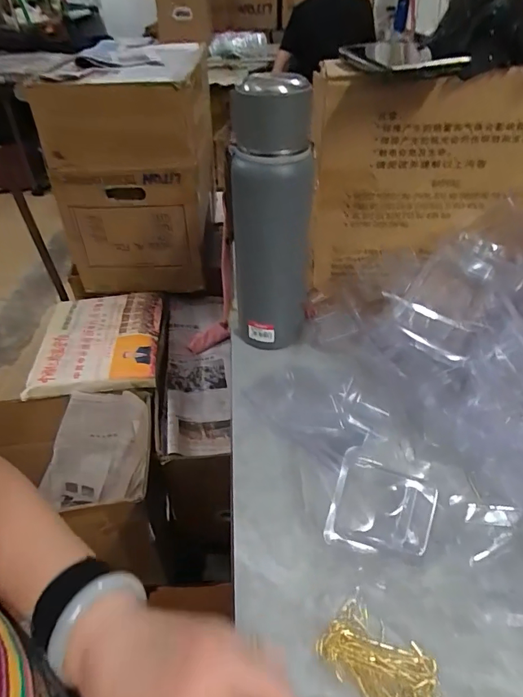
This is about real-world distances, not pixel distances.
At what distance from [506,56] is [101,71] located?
96.7cm

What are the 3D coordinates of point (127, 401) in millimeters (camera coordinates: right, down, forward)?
(-295, 118, 949)

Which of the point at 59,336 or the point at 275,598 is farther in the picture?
the point at 59,336

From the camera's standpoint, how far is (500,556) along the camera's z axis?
13.35 inches

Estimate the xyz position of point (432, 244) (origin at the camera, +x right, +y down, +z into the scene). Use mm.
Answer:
(205, -124, 543)

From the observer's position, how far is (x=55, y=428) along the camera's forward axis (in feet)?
3.415

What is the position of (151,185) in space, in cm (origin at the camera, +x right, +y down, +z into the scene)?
(-25.4, -37.1, 102.9)

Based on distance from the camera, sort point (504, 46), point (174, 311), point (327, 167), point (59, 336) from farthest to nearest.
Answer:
point (174, 311) > point (59, 336) > point (327, 167) > point (504, 46)

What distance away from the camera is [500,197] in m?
0.507

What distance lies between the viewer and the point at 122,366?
96.4cm

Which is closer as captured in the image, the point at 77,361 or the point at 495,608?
the point at 495,608

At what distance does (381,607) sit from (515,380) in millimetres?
235

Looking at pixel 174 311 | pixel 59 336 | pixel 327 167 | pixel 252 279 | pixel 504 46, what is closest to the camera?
pixel 504 46

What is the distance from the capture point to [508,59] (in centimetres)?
42.3

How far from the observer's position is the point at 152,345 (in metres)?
1.039

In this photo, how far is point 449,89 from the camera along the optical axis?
1.455 feet

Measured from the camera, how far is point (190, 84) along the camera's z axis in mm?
946

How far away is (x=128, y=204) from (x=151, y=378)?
43.0 cm

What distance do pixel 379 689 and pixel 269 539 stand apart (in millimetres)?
122

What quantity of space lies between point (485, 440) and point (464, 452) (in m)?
0.021

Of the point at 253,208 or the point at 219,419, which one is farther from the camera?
the point at 219,419

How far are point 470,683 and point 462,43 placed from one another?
516 millimetres

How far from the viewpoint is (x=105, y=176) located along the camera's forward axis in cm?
102.4
